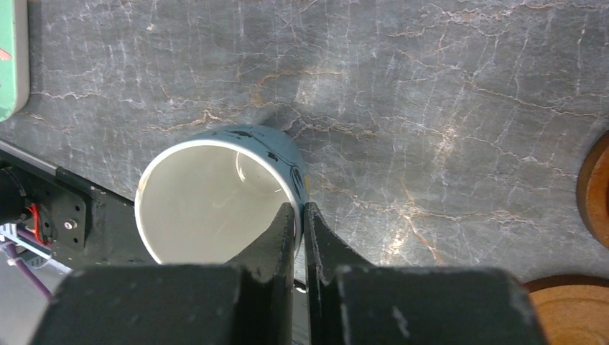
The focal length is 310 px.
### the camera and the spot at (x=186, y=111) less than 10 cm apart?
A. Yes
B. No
B

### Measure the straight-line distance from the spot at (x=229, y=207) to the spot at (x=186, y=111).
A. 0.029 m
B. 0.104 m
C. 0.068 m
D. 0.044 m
B

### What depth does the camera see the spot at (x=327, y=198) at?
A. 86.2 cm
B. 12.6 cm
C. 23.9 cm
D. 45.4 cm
C

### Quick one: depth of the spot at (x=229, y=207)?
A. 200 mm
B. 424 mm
A

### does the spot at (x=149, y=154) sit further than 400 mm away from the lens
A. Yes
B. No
B

